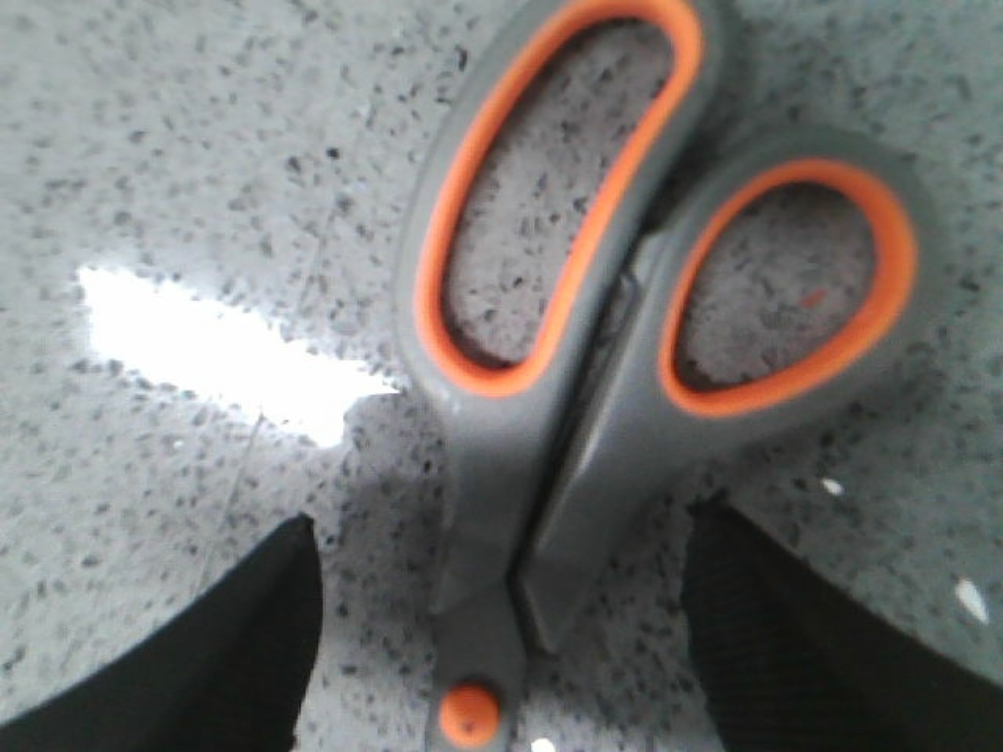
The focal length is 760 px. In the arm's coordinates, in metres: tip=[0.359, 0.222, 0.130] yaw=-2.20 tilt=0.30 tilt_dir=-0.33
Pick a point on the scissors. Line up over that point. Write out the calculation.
Scissors: at (549, 392)
Going straight down, the gripper lands at: (515, 553)
Error right in the picture ≈ 0.006 m
Error up in the picture ≈ 0.027 m
Picture right, in the arm's axes = (cos(yaw), sin(yaw)) = (cos(-2.20), sin(-2.20)) = (-0.589, -0.808)
Picture up, in the arm's axes = (-sin(yaw), cos(yaw)) = (0.808, -0.589)
Move = error right × picture right + error up × picture up = 0.006 × (-0.589, -0.808) + 0.027 × (0.808, -0.589) = (0.018, -0.021) m
Target = tip + move = (0.359, 0.222) + (0.018, -0.021) = (0.377, 0.201) m
Length of the move = √(0.018² + (-0.021)²) = 0.028 m
Lined up to begin with (within 0.02 m)? 0.028 ≥ 0.02, so no
